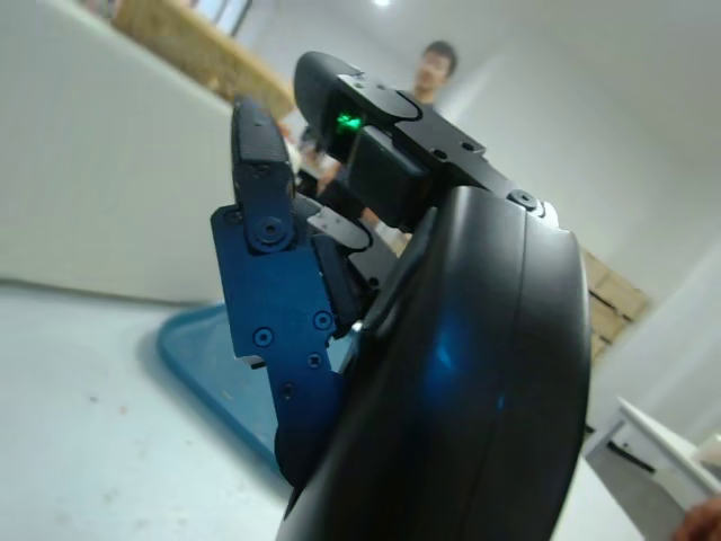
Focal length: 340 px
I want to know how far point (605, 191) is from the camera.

306.6 cm

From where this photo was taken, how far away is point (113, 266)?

24.4 cm

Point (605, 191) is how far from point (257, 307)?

385.3 cm

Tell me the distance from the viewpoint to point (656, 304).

300.8 cm

